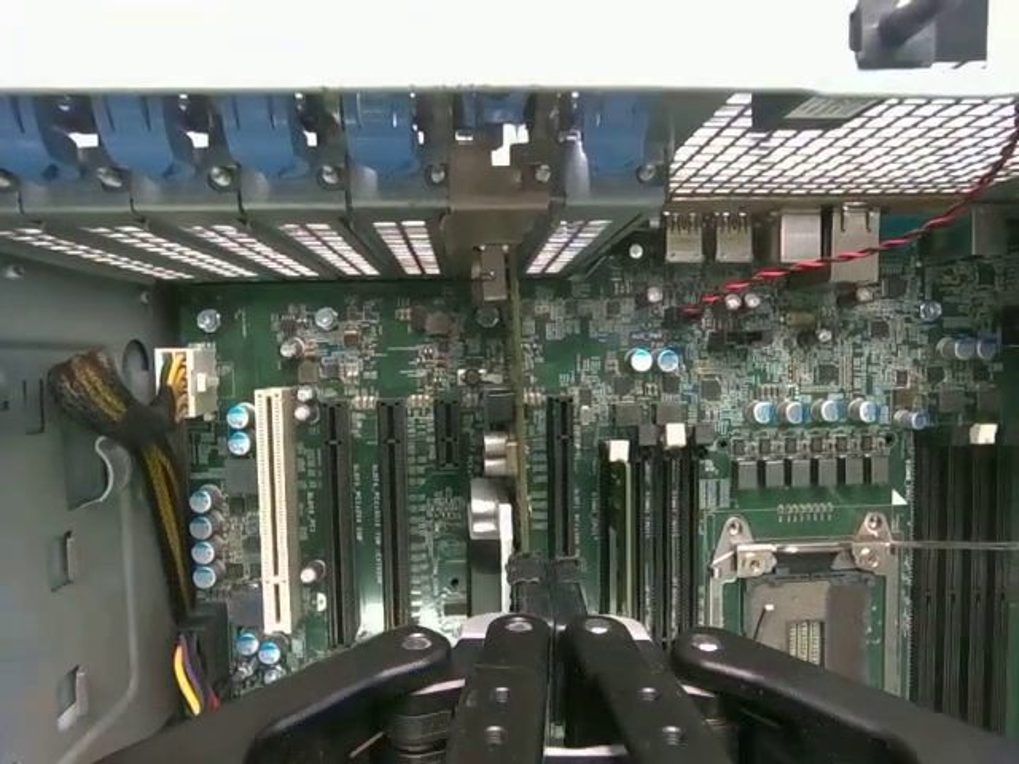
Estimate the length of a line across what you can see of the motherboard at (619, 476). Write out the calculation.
Real span: about 30.4 cm
Endpoints: (190, 474), (996, 478)
Span in pixels = sqrt((996 - 190)^2 + (478 - 474)^2) = 806 px
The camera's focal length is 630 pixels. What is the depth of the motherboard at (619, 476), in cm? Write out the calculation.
Distance from the camera = focal length * real span / span in pixels = 630 * 30.4 / 806 = 23.8 cm
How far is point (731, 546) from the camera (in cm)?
23.7
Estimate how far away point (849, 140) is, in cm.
14.9
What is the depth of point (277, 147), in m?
0.11
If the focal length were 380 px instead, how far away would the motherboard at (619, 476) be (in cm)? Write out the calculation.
Distance from the camera = focal length * real span / span in pixels = 380 * 30.4 / 806 = 14.3 cm
